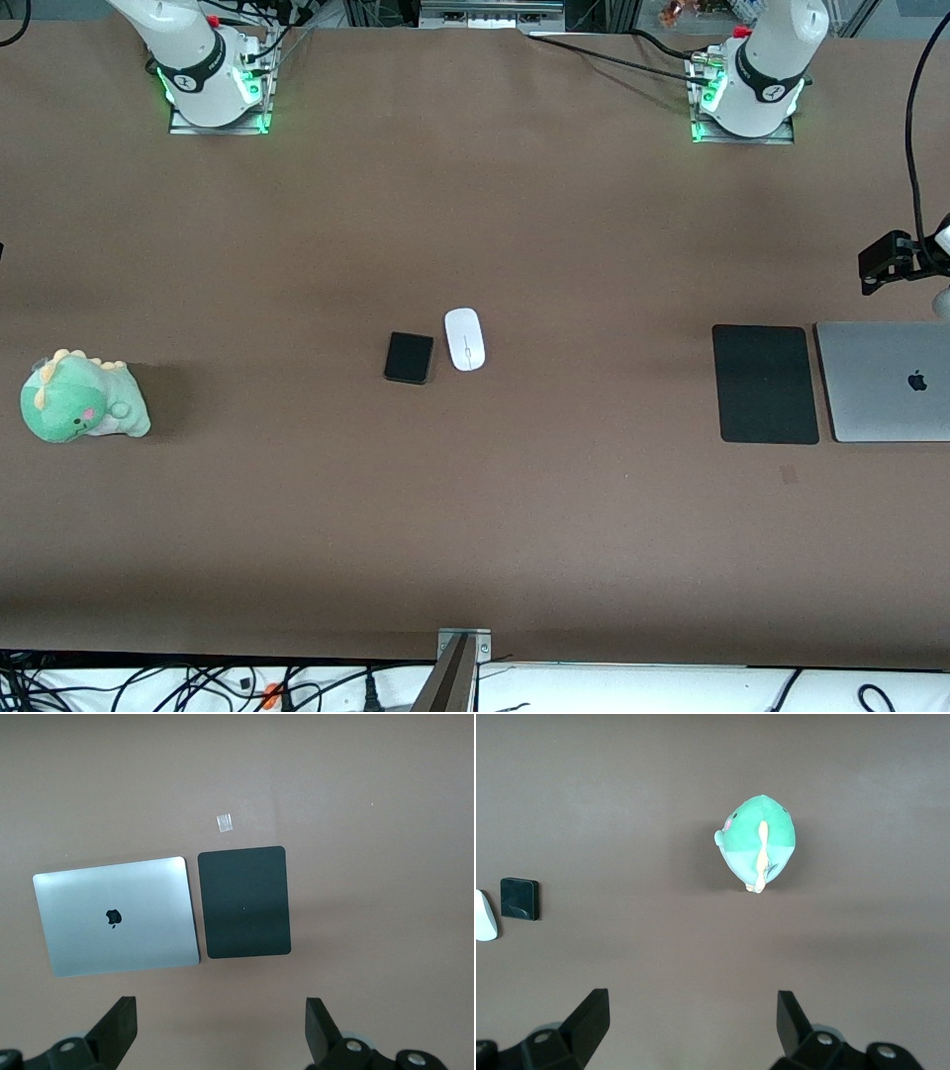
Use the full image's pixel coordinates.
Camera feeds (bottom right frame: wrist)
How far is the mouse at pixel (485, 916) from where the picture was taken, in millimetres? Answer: 605 millimeters
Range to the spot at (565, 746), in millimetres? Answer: 548 millimeters
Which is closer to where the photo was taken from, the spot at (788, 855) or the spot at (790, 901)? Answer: the spot at (788, 855)
